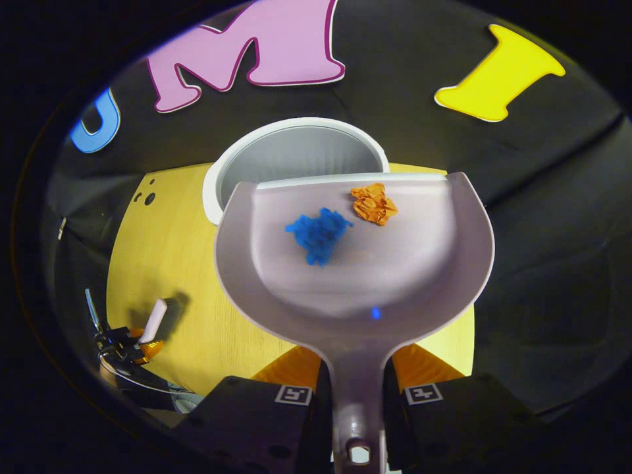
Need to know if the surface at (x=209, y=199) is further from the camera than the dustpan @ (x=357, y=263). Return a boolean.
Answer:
true
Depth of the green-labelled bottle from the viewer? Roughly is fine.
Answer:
not in the image
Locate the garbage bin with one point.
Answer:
(x=295, y=148)
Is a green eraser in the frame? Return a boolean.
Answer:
false
